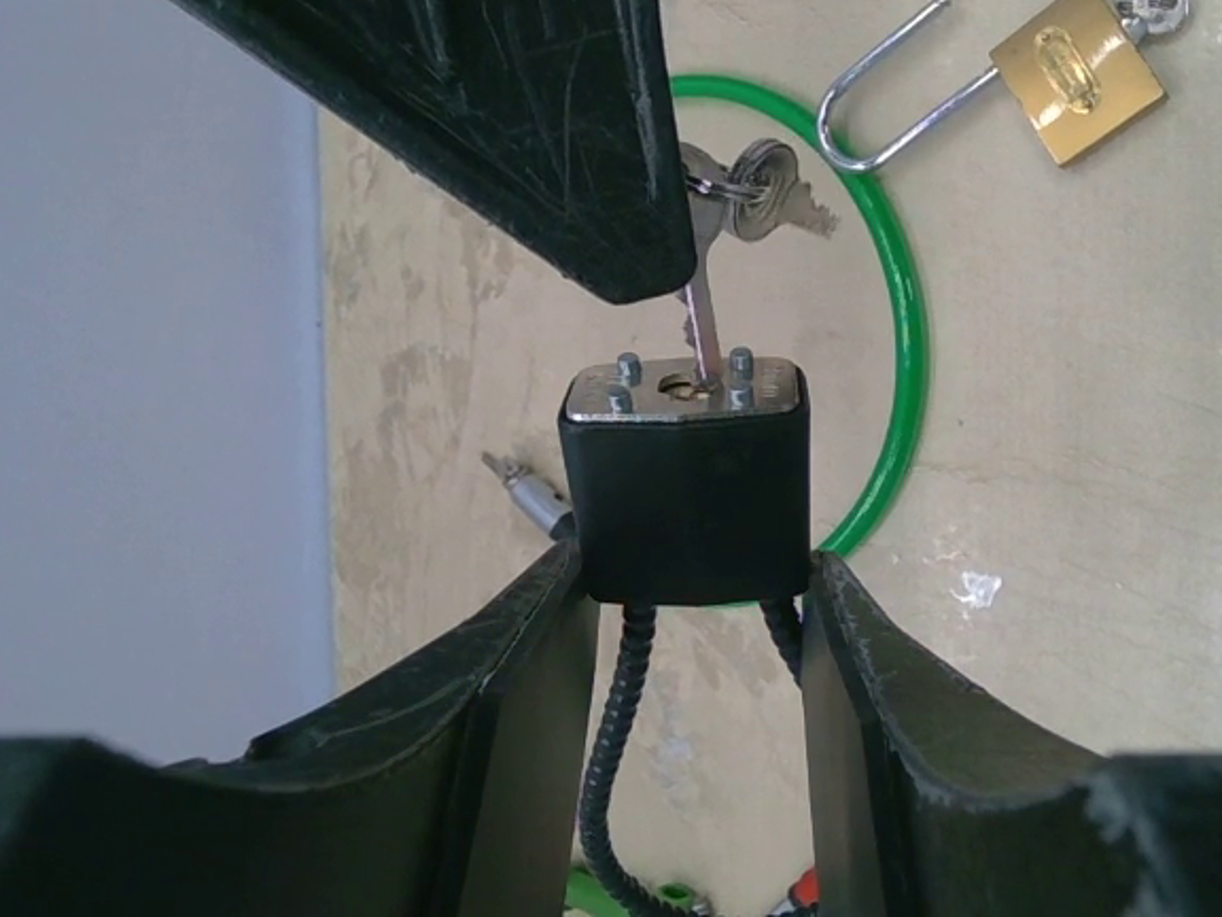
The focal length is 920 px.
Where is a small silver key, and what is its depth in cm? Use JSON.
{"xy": [762, 168], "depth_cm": 12.6}
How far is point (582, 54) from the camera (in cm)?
10.1
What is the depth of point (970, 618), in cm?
39.7
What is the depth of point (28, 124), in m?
0.568
